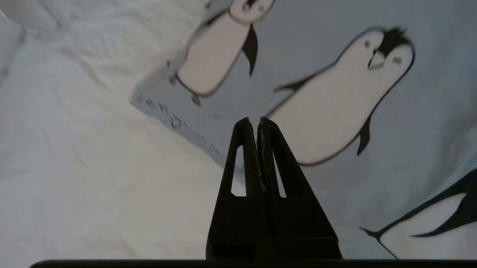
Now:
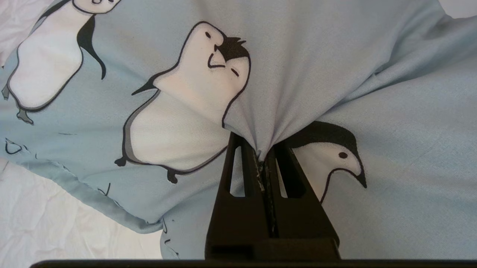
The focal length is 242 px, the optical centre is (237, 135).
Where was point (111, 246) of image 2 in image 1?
out of view
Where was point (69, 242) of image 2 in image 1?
out of view
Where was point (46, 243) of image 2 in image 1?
out of view
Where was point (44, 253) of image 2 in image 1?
out of view
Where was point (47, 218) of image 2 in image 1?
out of view
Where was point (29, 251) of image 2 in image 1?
out of view
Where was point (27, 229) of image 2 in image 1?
out of view
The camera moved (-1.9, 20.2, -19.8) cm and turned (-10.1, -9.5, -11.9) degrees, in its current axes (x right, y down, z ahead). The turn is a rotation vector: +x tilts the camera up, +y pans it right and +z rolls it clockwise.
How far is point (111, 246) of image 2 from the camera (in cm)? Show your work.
Same point in image 1: out of view, so can't triangulate
Estimated depth ~ 71.1 cm
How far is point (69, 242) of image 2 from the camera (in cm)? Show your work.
Same point in image 1: out of view, so can't triangulate
Estimated depth ~ 80.5 cm
